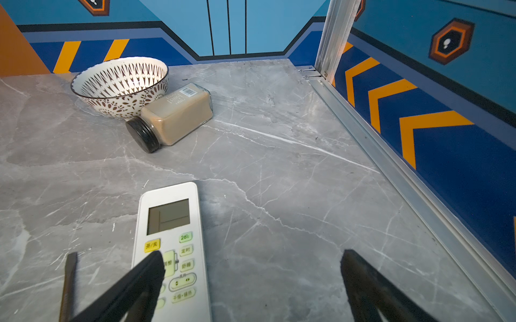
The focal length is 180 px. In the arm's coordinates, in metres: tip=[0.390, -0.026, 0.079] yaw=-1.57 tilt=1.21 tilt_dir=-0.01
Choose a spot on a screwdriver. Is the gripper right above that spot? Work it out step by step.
Screwdriver: at (71, 267)
Going straight down, the gripper lands at: (248, 286)
Offset right in the picture ≈ -0.146 m
Offset up in the picture ≈ 0.012 m
Picture right, in the arm's axes = (cos(yaw), sin(yaw)) = (cos(-1.57), sin(-1.57)) = (0.001, -1.000)
Picture up, in the arm's axes = (-sin(yaw), cos(yaw)) = (1.000, 0.001)
Move = offset right · picture right + offset up · picture up = -0.146 · (0.001, -1.000) + 0.012 · (1.000, 0.001) = (0.012, 0.146) m
Target = tip + move = (0.390, -0.026) + (0.012, 0.146) = (0.402, 0.120) m
Distance to move = √(0.012² + 0.146²) = 0.146 m
Lined up (within 0.02 m)? 0.146 ≥ 0.02, so no
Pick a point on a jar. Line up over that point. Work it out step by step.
Jar: at (179, 114)
Going straight down, the gripper lands at: (248, 286)
Offset right in the picture ≈ -0.089 m
Offset up in the picture ≈ 0.163 m
Picture right, in the arm's axes = (cos(yaw), sin(yaw)) = (cos(-1.57), sin(-1.57)) = (0.001, -1.000)
Picture up, in the arm's axes = (-sin(yaw), cos(yaw)) = (1.000, 0.001)
Move = offset right · picture right + offset up · picture up = -0.089 · (0.001, -1.000) + 0.163 · (1.000, 0.001) = (0.163, 0.089) m
Target = tip + move = (0.390, -0.026) + (0.163, 0.089) = (0.553, 0.063) m
Distance to move = √(0.163² + 0.089²) = 0.186 m
Lined up before moving (within 0.02 m)? 0.186 ≥ 0.02, so no
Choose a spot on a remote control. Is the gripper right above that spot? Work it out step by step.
Remote control: at (170, 223)
Going straight down, the gripper lands at: (248, 286)
Offset right in the picture ≈ -0.071 m
Offset up in the picture ≈ 0.042 m
Picture right, in the arm's axes = (cos(yaw), sin(yaw)) = (cos(-1.57), sin(-1.57)) = (0.001, -1.000)
Picture up, in the arm's axes = (-sin(yaw), cos(yaw)) = (1.000, 0.001)
Move = offset right · picture right + offset up · picture up = -0.071 · (0.001, -1.000) + 0.042 · (1.000, 0.001) = (0.042, 0.071) m
Target = tip + move = (0.390, -0.026) + (0.042, 0.071) = (0.432, 0.045) m
Distance to move = √(0.042² + 0.071²) = 0.082 m
Lined up (within 0.02 m)? 0.082 ≥ 0.02, so no
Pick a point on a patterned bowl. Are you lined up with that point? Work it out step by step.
Patterned bowl: at (111, 107)
Going straight down, the gripper lands at: (248, 286)
Offset right in the picture ≈ -0.164 m
Offset up in the picture ≈ 0.159 m
Picture right, in the arm's axes = (cos(yaw), sin(yaw)) = (cos(-1.57), sin(-1.57)) = (0.001, -1.000)
Picture up, in the arm's axes = (-sin(yaw), cos(yaw)) = (1.000, 0.001)
Move = offset right · picture right + offset up · picture up = -0.164 · (0.001, -1.000) + 0.159 · (1.000, 0.001) = (0.159, 0.164) m
Target = tip + move = (0.390, -0.026) + (0.159, 0.164) = (0.549, 0.138) m
Distance to move = √(0.159² + 0.164²) = 0.228 m
Lined up (within 0.02 m)? 0.228 ≥ 0.02, so no
